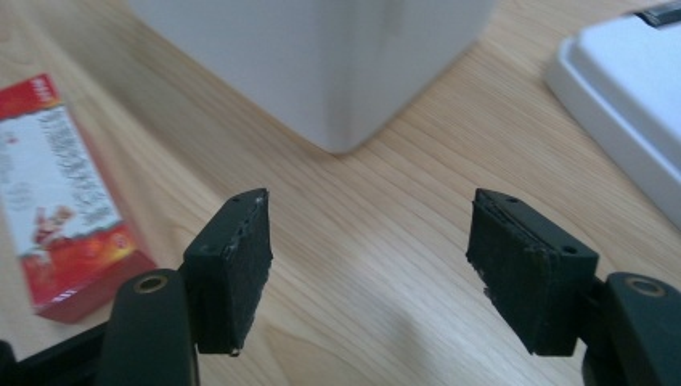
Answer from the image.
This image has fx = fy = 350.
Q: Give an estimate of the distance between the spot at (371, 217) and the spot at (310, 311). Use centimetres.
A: 5.3 centimetres
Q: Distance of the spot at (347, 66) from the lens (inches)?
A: 5.3 inches
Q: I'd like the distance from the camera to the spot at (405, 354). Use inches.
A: 5.6 inches
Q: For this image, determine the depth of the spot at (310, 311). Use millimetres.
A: 152 millimetres
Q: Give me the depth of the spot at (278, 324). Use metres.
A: 0.149 metres
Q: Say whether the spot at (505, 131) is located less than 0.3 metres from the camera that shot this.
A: yes
